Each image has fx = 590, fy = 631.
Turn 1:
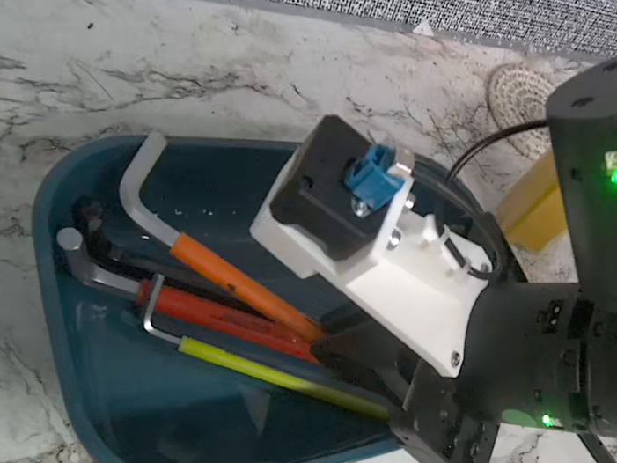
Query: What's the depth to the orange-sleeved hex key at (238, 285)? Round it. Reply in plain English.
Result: The camera is 27 centimeters from the orange-sleeved hex key at (238, 285).
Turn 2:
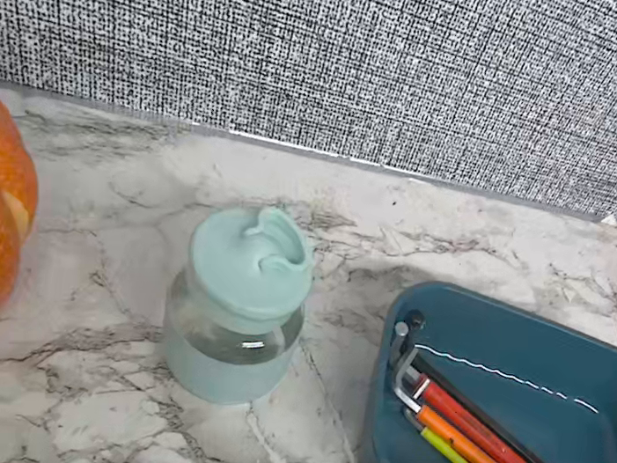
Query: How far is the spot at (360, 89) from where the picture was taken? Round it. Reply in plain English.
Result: Approximately 55 centimeters.
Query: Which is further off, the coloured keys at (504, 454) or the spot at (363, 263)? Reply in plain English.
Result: The spot at (363, 263), it's more distant.
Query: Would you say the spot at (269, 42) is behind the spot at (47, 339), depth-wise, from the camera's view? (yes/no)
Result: yes
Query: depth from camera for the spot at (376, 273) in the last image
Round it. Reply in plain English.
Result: Depth: 49 centimeters.
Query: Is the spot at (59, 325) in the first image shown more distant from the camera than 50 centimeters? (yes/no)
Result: no
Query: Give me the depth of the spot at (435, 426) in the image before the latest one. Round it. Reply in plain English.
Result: Approximately 22 centimeters.
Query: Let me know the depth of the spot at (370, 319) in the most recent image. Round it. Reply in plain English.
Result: Estimated at 46 centimeters.
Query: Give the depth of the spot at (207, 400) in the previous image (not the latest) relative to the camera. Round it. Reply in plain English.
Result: It's about 31 centimeters away.
